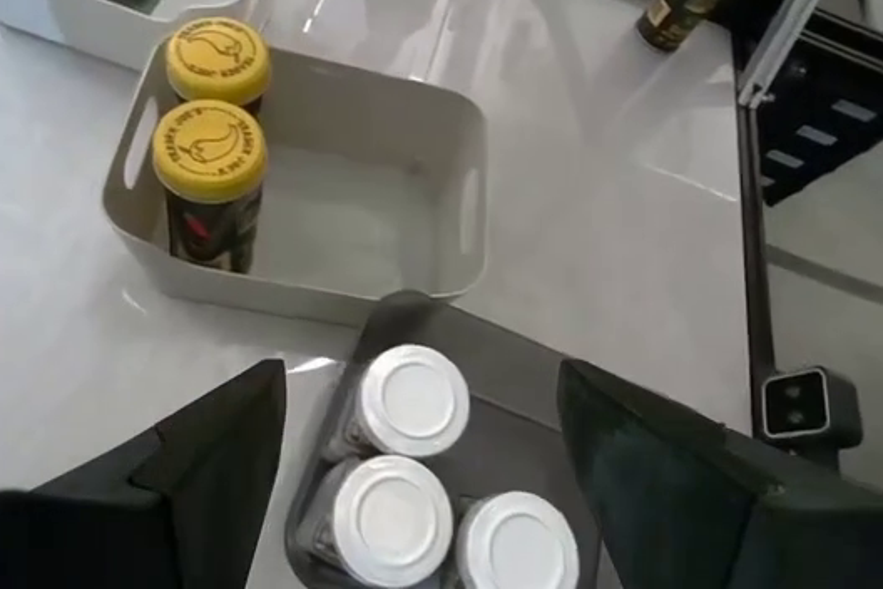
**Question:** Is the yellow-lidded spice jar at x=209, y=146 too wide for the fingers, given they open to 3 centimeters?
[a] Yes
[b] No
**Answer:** a

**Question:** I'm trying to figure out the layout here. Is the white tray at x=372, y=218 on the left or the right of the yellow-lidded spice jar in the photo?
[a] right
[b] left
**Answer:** a

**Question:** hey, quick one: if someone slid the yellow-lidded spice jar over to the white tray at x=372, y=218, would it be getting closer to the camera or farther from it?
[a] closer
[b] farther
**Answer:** b

